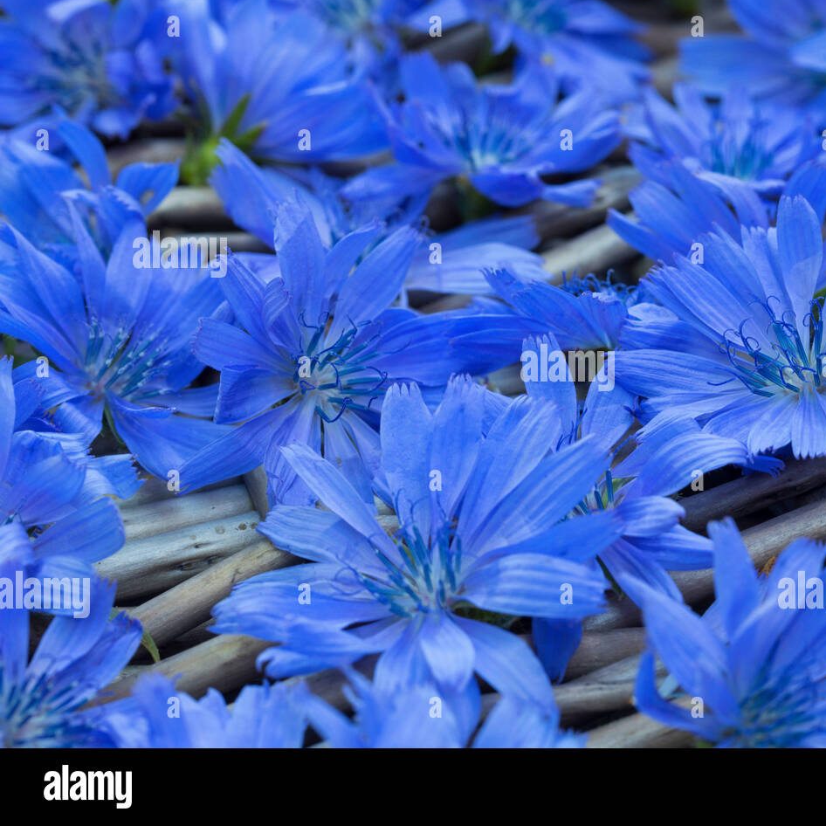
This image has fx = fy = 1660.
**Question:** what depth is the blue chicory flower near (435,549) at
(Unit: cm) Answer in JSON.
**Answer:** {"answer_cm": 15.0}

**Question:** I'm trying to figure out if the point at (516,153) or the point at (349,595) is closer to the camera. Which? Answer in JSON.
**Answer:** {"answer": "point at (349,595)"}

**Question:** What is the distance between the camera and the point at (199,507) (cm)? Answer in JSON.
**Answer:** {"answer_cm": 16.5}

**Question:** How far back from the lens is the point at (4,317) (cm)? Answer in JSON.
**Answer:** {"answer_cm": 15.9}

